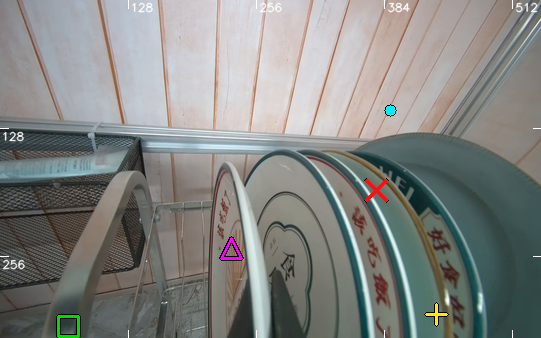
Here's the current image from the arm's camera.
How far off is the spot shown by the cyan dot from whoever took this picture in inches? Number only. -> 17.8
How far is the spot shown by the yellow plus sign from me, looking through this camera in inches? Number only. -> 3.5
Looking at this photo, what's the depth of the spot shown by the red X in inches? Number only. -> 4.6
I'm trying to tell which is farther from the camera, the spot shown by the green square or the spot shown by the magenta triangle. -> spot shown by the magenta triangle
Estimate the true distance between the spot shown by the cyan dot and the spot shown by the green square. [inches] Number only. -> 22.6
